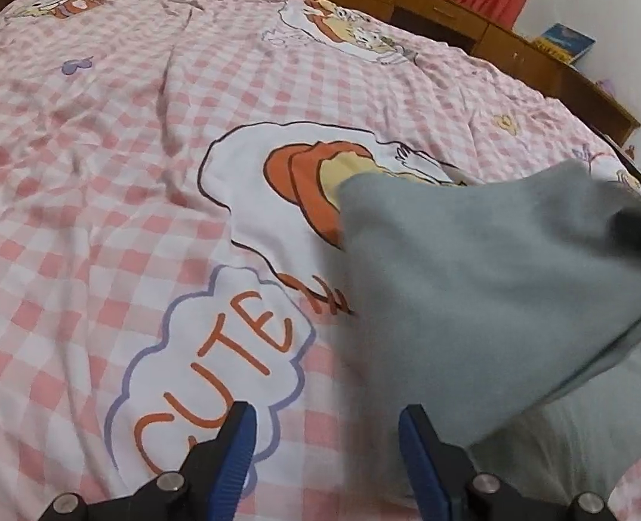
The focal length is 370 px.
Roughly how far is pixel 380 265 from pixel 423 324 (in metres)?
0.041

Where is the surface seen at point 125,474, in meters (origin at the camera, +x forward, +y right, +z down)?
(0.111, -0.079, 0.081)

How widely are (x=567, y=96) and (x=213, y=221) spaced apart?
2.493 meters

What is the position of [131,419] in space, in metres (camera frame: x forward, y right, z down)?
(0.126, -0.079, 0.063)

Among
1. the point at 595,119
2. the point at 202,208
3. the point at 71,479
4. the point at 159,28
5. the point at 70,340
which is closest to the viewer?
the point at 71,479

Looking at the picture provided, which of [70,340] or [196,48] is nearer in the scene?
[70,340]

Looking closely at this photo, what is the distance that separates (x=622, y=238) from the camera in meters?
0.142

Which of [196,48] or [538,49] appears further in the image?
[538,49]

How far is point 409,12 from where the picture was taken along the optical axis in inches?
72.00

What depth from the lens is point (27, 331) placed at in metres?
0.138

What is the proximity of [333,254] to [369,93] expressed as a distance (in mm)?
322

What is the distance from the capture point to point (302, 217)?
252mm

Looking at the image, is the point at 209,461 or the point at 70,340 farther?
the point at 70,340

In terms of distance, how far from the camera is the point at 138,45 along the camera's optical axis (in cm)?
40.6

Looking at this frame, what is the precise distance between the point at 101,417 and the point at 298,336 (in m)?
0.101

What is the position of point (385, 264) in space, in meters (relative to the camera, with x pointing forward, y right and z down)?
(0.185, 0.033, 0.002)

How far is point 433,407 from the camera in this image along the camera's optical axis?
5.43 inches

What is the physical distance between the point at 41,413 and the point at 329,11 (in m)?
1.213

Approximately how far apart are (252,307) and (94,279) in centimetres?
9.2

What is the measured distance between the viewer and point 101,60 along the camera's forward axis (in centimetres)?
34.2

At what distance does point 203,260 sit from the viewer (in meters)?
0.190

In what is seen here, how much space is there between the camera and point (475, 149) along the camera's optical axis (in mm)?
456

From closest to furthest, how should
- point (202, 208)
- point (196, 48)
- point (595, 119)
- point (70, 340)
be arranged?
point (70, 340) < point (202, 208) < point (196, 48) < point (595, 119)
